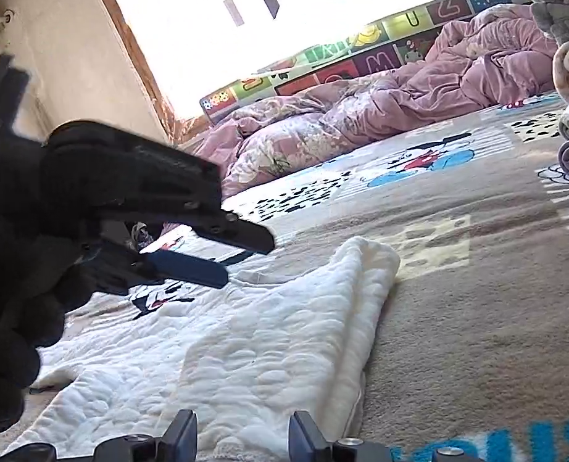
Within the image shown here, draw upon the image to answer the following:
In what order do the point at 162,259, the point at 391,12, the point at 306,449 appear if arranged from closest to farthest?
the point at 306,449
the point at 162,259
the point at 391,12

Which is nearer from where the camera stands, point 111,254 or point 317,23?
point 111,254

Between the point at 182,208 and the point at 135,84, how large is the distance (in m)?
2.077

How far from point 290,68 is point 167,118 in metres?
0.645

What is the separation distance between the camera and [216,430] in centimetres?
16.8

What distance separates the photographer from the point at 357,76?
1.714 metres

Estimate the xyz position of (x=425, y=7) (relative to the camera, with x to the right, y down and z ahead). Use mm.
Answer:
(529, -845, 1517)

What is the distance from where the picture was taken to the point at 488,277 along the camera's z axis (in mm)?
280

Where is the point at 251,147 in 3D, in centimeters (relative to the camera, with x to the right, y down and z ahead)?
(-11.1, -29.4, 159.9)

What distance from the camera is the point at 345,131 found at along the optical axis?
1435 mm

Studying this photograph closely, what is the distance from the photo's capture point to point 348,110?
1477 millimetres

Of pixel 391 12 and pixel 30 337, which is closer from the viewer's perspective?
pixel 30 337

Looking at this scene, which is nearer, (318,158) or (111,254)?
(111,254)

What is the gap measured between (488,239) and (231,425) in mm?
258

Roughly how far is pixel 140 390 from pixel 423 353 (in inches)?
7.33

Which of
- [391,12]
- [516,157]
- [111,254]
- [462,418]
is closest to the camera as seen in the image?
[462,418]

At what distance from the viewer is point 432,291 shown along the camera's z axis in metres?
0.296

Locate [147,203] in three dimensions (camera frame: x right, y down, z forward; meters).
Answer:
(-0.063, -0.014, 0.206)

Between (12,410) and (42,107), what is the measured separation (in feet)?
8.460

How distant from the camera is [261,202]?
110.3 centimetres

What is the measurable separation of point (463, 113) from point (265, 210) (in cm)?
71.5

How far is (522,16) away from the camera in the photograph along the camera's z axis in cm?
120.8

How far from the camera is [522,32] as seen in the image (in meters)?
1.185
